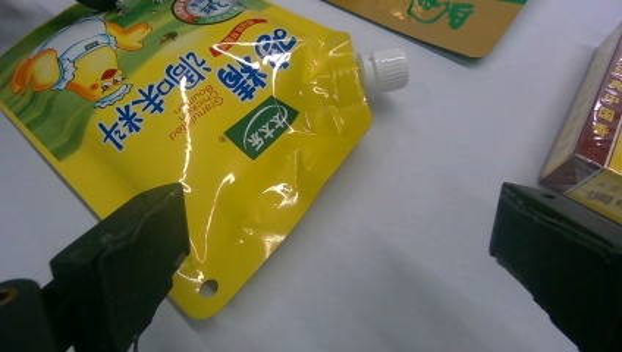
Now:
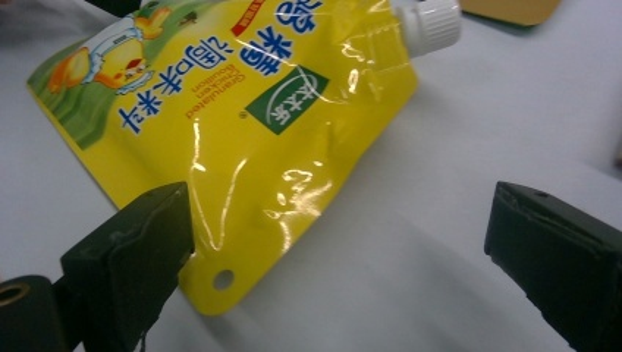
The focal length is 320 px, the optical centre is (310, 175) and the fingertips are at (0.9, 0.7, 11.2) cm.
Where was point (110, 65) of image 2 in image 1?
[84, 73]
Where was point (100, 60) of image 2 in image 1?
[72, 67]
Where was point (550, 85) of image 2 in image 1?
[491, 111]
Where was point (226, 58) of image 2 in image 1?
[205, 78]
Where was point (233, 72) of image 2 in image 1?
[212, 94]
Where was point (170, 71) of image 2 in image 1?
[152, 90]
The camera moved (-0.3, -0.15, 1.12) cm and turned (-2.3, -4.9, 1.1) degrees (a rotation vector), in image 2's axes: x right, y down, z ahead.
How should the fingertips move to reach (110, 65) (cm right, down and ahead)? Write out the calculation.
In image 1: (84, 73)
Lens distortion: small
Corrected for the turn = (84, 73) rotated by (2.3, 4.9, -1.1) degrees = (118, 69)
Parallax in x = 118 - 110 = 8 px, too small to triangulate
Depth by eye ≈ 15.4 cm
Right of the camera = (x - centre x) × depth / focal length = (110 - 310) × 15.4 / 320 = -9.6 cm
Down from the camera = (y - centre y) × depth / focal length = (65 - 175) × 15.4 / 320 = -5.3 cm
From the fingertips = (right, down, depth) - fingertips = (-9.6, -5.3, 15.4) - (0.9, 0.7, 11.2) = (-10.5, -6.0, 4.2) cm
Between the fingers? no
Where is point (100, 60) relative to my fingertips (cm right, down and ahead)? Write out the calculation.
In image 1: (72, 67)
Lens distortion: small
Corrected for the turn = (72, 67) rotated by (2.3, 4.9, -1.1) degrees = (107, 63)
Parallax in x = 107 - 100 = 7 px, too small to triangulate
Depth by eye ≈ 15.7 cm
Right of the camera = (x - centre x) × depth / focal length = (100 - 310) × 15.7 / 320 = -10.3 cm
Down from the camera = (y - centre y) × depth / focal length = (60 - 175) × 15.7 / 320 = -5.6 cm
From the fingertips = (right, down, depth) - fingertips = (-10.3, -5.6, 15.7) - (0.9, 0.7, 11.2) = (-11.2, -6.3, 4.5) cm
Between the fingers? no
